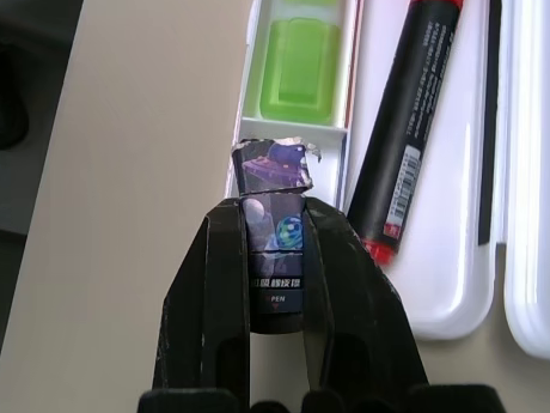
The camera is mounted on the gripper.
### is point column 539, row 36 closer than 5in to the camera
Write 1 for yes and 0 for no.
0

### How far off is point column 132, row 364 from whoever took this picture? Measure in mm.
158

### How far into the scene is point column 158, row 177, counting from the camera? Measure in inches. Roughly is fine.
7

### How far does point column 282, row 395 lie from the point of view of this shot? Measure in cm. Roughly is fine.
16

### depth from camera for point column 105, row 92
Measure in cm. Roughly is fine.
17

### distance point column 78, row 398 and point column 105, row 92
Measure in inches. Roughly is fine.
4

